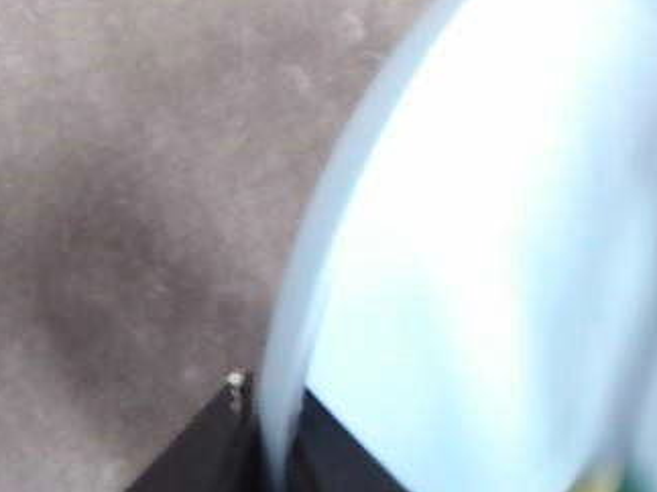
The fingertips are 15.3 cm off the floor.
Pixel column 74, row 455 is 0.0 cm above the floor.
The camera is 27.7 cm above the floor.
